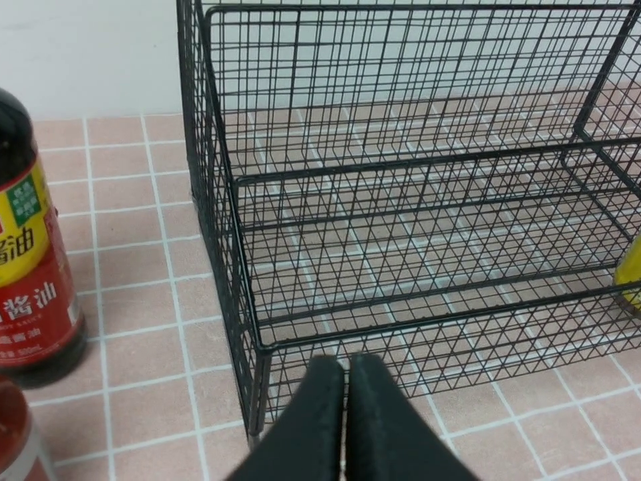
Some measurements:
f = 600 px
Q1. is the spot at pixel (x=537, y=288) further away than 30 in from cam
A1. No.

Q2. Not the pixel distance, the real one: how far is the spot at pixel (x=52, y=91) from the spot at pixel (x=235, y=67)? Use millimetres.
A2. 155

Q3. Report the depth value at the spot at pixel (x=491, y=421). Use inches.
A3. 14.8

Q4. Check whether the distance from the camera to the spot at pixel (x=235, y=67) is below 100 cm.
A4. Yes.

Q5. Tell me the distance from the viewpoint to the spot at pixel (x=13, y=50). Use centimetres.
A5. 48.5

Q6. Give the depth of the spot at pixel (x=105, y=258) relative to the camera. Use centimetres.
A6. 43.2

